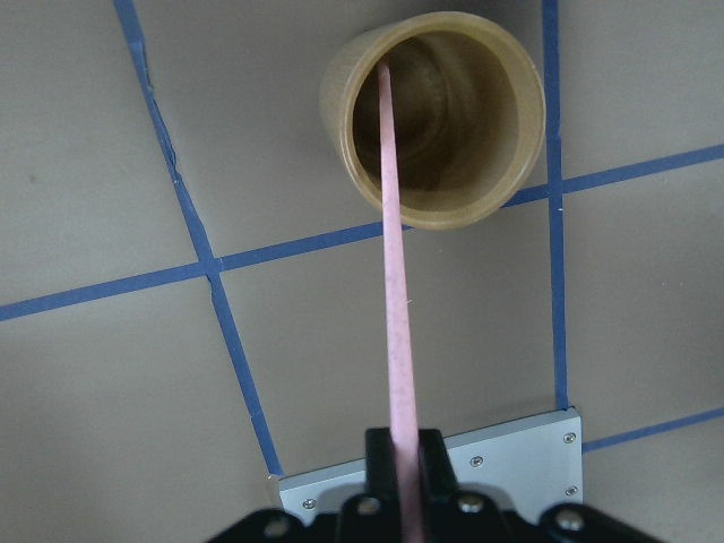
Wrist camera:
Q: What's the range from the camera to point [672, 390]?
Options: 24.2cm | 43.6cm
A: 43.6cm
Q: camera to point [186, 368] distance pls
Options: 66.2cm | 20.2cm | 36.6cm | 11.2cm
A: 36.6cm
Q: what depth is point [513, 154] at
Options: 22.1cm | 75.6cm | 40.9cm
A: 22.1cm
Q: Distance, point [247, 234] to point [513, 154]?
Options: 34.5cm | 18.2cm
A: 18.2cm
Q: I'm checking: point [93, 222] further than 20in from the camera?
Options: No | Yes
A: No
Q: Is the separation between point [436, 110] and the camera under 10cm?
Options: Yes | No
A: No
